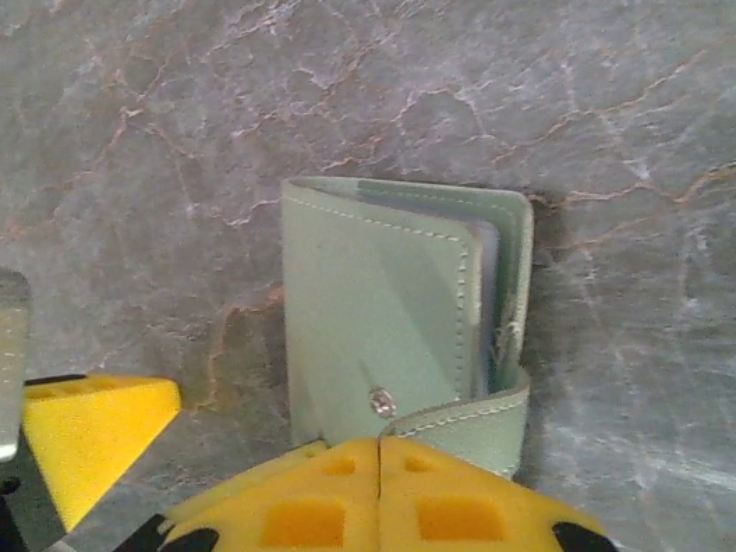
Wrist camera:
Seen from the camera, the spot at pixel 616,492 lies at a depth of 5.4 inches.
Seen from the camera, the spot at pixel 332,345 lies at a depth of 6.1 inches.
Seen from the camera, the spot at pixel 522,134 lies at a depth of 5.3 inches.
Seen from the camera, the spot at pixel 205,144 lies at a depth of 7.9 inches.
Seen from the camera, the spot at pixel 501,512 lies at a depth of 2.7 inches.
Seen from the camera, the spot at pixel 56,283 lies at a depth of 11.0 inches.
